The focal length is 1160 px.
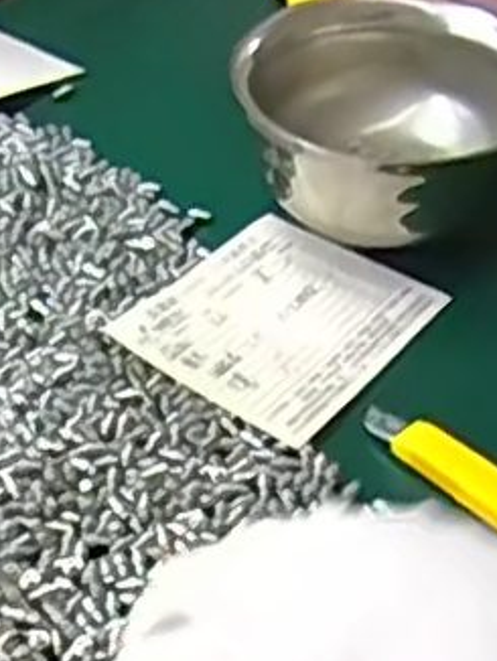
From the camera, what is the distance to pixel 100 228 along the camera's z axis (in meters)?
0.491

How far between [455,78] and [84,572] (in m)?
0.267

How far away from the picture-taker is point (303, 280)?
0.474 m

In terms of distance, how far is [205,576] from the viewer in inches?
10.06

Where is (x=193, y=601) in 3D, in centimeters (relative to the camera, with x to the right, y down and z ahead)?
(-1.2, 5.9, 25.0)

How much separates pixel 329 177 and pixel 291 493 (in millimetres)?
127

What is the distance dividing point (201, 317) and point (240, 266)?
0.035 m

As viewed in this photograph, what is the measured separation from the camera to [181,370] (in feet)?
1.402

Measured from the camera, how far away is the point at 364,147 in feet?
1.692

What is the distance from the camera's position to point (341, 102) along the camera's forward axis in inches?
19.84

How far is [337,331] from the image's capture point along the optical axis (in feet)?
1.480

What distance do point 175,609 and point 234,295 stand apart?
22.4 cm

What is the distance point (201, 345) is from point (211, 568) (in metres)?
0.189

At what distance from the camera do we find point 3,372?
1.405ft

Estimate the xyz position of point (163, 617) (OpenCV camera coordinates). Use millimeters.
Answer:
(-19, 64, 255)

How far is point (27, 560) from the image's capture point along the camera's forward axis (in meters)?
0.361

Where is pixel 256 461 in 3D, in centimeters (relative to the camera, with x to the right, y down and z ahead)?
(0.3, 4.5, 39.9)

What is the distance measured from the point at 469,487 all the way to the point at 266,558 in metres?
0.148
